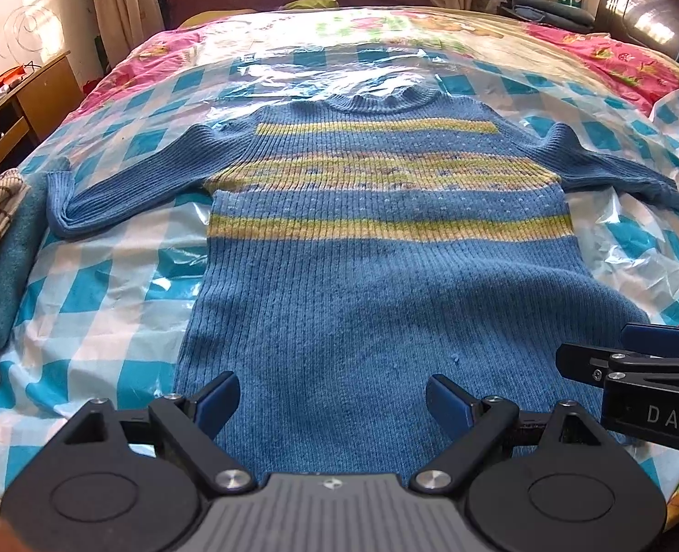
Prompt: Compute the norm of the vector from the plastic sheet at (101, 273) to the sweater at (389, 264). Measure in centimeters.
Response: 26.4 centimeters

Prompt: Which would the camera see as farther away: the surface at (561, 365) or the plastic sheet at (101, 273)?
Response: the plastic sheet at (101, 273)

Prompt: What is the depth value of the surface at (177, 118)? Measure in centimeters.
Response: 44.3 centimeters

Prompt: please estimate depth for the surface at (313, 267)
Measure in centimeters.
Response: 25.7 centimeters

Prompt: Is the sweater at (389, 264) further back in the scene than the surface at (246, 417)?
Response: yes

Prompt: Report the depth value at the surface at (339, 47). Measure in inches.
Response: 22.4 inches

